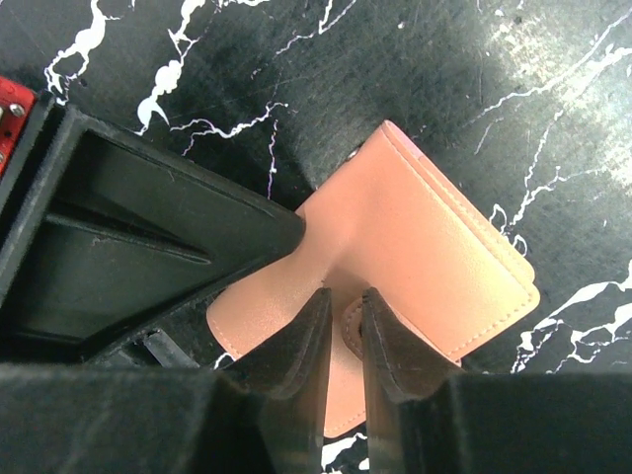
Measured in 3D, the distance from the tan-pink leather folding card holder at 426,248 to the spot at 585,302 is 63 mm.
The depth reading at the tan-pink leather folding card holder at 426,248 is 135 mm.
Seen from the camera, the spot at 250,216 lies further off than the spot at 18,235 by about 44 mm.
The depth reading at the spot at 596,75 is 121 mm.
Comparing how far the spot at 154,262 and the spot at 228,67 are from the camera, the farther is the spot at 228,67.
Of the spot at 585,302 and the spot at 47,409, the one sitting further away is the spot at 585,302.
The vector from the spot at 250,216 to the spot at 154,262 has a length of 31 mm.
